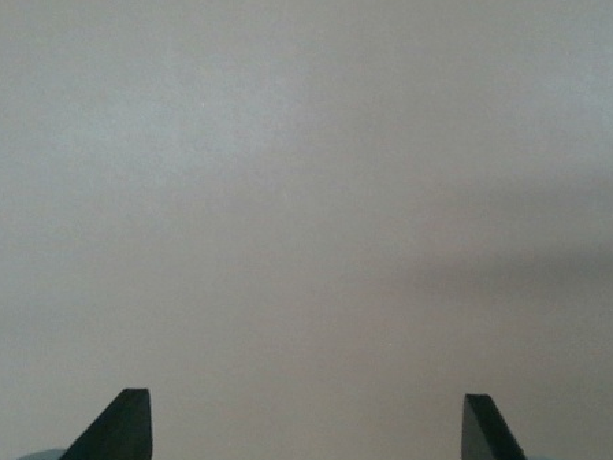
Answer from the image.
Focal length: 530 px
Seen from the camera, point (8,444) lies at a depth of 26.9 inches.
Measured from the camera, point (162,208) is 24.5 inches away.
Point (204,445) lies at roughly 26.0 inches from the camera.
The depth of point (341,396) is 24.9 inches.
Measured from the camera, point (21,385) is 26.4 inches away.
From the viewpoint of this photo, point (340,289) is 24.2 inches away.
By my estimate, point (505,388) is 24.1 inches from the camera.
